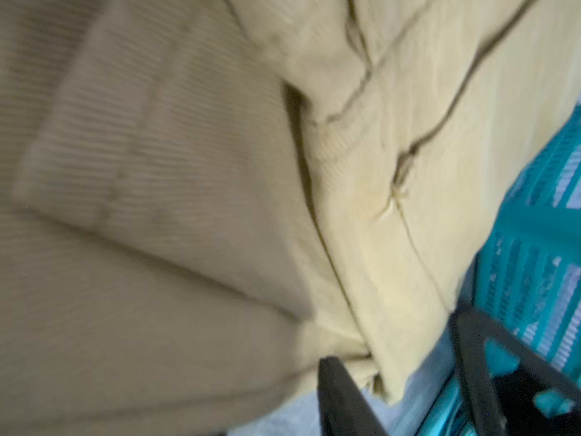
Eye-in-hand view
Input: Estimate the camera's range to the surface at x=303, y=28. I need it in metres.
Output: 0.059 metres
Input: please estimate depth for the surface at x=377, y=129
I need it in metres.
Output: 0.087 metres
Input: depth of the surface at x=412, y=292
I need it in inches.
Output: 5.7 inches
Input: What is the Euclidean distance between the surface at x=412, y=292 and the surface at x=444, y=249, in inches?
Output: 1.1 inches
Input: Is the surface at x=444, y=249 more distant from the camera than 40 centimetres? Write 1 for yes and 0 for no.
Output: 0
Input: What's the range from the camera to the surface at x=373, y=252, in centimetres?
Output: 11.3 centimetres
